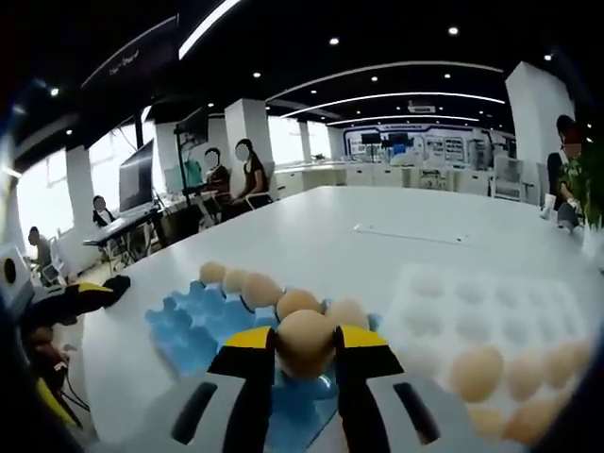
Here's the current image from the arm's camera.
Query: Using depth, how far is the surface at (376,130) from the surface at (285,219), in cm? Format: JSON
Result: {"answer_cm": 729.1}
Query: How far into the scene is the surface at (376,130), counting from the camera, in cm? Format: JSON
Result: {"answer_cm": 626.9}
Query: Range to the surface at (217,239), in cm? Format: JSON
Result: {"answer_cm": 52.2}
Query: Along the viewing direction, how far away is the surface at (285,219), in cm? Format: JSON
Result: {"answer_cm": 60.4}
